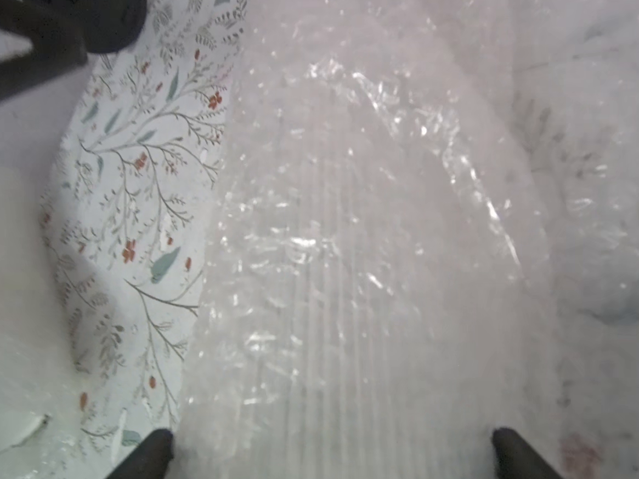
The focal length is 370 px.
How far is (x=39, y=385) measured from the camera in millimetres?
231

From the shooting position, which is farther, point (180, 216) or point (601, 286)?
point (180, 216)

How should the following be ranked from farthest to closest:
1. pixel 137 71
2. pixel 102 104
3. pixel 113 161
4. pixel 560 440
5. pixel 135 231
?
pixel 102 104, pixel 137 71, pixel 113 161, pixel 135 231, pixel 560 440

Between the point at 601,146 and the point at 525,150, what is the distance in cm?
2.5

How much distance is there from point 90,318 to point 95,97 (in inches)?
9.86

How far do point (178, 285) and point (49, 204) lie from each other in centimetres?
26.7

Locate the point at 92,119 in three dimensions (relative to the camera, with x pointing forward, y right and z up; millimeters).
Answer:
(411, -246, 122)

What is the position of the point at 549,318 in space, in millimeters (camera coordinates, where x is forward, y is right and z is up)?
(124, 80, -25)

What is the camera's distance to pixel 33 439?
0.277 m

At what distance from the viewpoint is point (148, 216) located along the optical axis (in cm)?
29.4

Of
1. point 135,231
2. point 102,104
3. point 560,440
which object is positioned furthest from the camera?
point 102,104

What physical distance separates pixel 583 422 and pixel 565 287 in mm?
40

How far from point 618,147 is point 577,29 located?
0.174ft

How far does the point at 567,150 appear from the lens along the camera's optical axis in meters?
0.136

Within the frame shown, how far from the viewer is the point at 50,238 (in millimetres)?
389

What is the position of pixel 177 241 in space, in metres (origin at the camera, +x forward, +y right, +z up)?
(0.263, -0.099, -0.002)

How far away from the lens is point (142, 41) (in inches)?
15.44

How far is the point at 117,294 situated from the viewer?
287 mm

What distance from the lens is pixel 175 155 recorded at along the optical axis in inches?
11.68

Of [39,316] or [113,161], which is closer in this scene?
[39,316]

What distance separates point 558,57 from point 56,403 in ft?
1.045

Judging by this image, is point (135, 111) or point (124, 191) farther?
point (135, 111)

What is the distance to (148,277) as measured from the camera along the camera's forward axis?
0.271 meters
